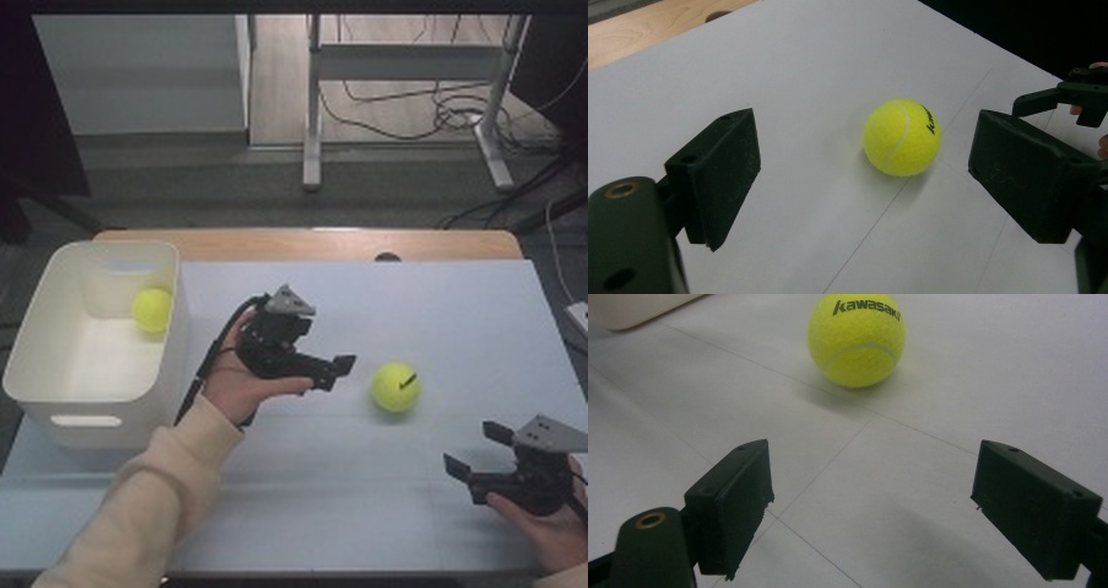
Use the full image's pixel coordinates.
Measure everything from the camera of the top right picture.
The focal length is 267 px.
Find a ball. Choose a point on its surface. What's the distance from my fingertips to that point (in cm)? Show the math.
Where the fingertips would meet: pixel (859, 135), depth ≈ 10.8 cm
Ball: pixel (902, 138), depth ≈ 20.3 cm
Forward = object depth - fingertip depth = 20.3 - 10.8 = 9.5 cm
Right of the fingertips ≈ 3.7 cm
Down from the fingertips ≈ -0.2 cm
Total distance = sqrt(forward^2 + right^2 + down^2) = sqrt(9.5^2 + 3.7^2 + (-0.2)^2) = 10.2 cm
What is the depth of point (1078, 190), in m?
0.07
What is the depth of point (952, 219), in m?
0.24
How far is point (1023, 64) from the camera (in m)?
0.38
